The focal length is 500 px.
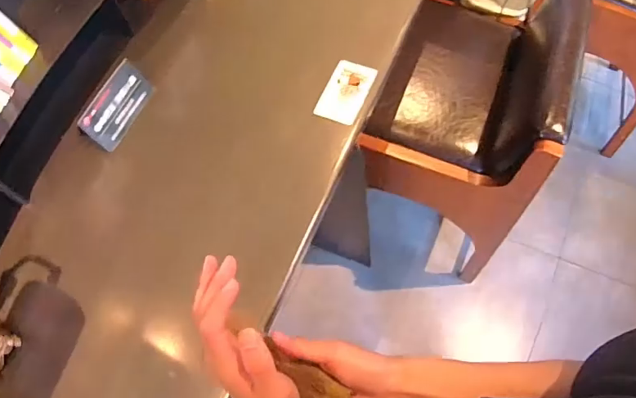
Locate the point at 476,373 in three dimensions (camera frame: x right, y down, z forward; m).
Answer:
(0.148, 0.165, 0.437)

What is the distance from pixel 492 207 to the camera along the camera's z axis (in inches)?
38.74

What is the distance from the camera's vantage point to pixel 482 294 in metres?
1.55

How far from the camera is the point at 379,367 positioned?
1.458 ft

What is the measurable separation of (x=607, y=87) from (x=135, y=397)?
1.89 m

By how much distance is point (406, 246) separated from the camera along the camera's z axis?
5.232 ft

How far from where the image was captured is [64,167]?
34.46 inches

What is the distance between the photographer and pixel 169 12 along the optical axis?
1.02 meters

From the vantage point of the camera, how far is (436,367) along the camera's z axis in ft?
1.45

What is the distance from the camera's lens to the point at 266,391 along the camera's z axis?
379mm

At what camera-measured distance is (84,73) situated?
0.98m

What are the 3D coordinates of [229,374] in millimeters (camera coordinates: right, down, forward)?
(-71, 141, 383)

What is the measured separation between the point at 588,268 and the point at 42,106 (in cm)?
177.6

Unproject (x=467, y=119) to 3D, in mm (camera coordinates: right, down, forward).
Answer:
(306, -162, 991)
